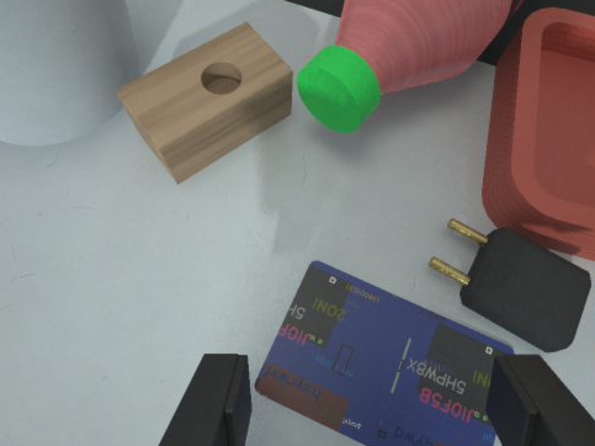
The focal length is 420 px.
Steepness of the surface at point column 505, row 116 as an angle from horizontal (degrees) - 90°
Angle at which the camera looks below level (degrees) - 69°
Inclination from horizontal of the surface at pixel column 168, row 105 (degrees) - 0°
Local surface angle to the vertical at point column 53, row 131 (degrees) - 9°
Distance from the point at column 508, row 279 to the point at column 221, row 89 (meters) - 0.13 m
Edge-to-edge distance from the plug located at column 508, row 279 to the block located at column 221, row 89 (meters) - 0.08 m
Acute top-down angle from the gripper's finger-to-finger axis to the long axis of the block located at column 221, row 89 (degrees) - 39°
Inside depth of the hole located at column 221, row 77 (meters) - 0.01 m
